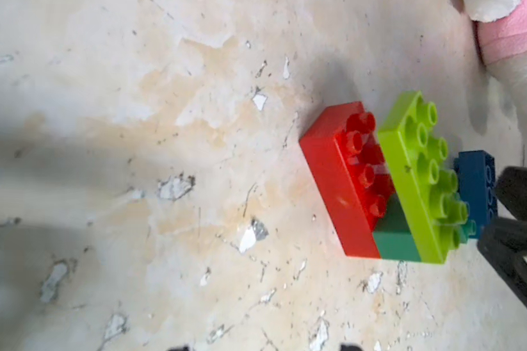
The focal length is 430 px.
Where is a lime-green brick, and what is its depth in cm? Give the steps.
Position in the image: (416, 152)
Endpoints: (398, 97), (448, 253)
Span in the image = √((448 − 398)² + (253 − 97)²) = 164 px
Real span ≈ 6.3 cm
Distance from the camera = focal length × real span / span in the image = 430 × 6.3 / 164 = 16.5 cm
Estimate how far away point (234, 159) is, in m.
0.163
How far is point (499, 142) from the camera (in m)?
0.470
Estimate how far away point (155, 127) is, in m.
0.138
